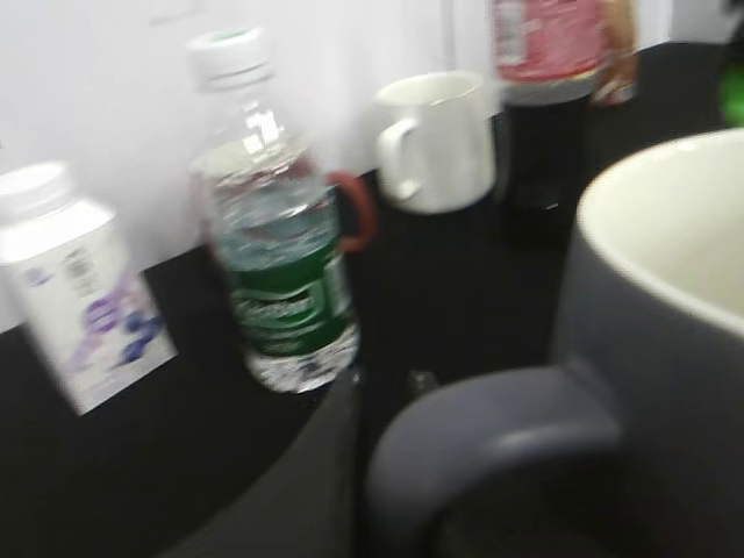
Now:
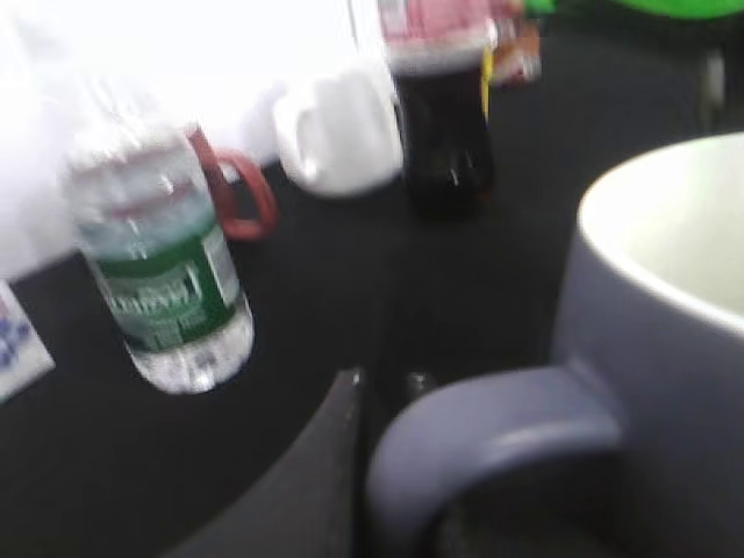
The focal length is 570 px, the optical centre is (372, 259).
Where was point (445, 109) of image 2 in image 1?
[550, 138]
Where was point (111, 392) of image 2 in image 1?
[226, 386]
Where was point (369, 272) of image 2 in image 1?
[463, 292]
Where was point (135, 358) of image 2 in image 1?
[249, 357]
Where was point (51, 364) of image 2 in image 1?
[175, 353]
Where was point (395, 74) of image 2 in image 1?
[504, 103]
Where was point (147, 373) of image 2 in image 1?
[258, 372]
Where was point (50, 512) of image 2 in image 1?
[177, 491]
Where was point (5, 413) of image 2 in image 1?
[133, 397]
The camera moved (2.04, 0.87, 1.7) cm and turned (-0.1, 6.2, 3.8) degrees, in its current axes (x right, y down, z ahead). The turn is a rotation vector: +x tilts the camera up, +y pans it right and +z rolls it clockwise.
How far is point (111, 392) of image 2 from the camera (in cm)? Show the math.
In image 1: (226, 386)
Lens distortion: small
Without the rotation = (226, 386) rotated by (0.1, -6.2, -3.8) degrees = (167, 401)
Disparity in x = 167 - 111 = 56 px
Pixels from centre = 167 - 372 = -205 px
Depth = (focal length * move right - pixels from centre * move ahead) / disparity = (570 * 2.04 - (-205) * 1.7) / 56 = (1162.8 - (-348.5)) / 56 = 1511.3 / 56 = 27.0 cm
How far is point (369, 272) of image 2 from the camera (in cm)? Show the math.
In image 1: (463, 292)
Lens distortion: small
Without the rotation = (463, 292) rotated by (0.1, -6.2, -3.8) degrees = (403, 287)
Disparity in x = 403 - 369 = 34 px
Pixels from centre = 403 - 372 = 31 px
Depth = (focal length * move right - pixels from centre * move ahead) / disparity = (570 * 2.04 - 31 * 1.7) / 34 = (1162.8 - 52.7) / 34 = 1110.1 / 34 = 32.6 cm
